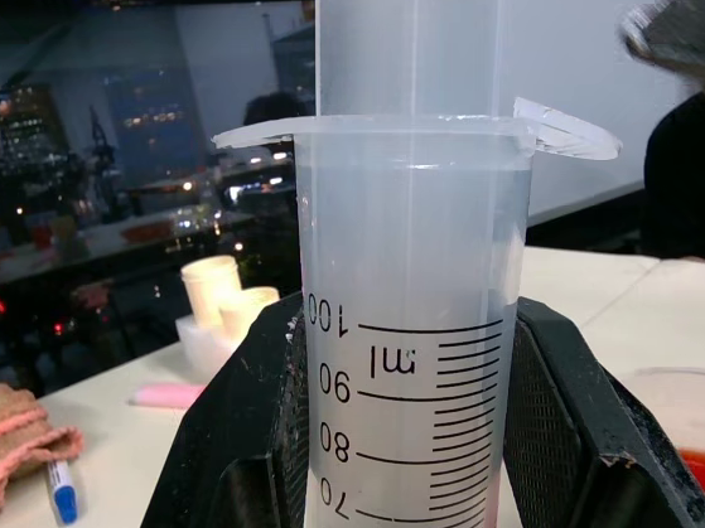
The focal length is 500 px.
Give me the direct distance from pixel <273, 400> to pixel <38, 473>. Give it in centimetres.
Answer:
Estimated: 44.4 centimetres.
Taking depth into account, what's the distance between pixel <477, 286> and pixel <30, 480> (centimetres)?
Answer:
About 45.6 centimetres.
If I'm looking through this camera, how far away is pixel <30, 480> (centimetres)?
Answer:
It's 39.2 centimetres away.
